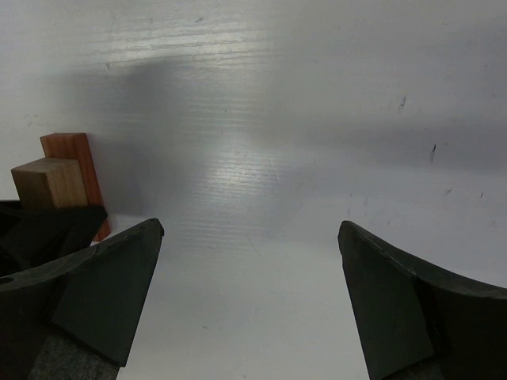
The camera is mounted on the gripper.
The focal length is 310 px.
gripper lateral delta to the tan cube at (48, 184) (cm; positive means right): -13.8
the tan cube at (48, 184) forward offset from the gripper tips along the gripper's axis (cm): 5.4
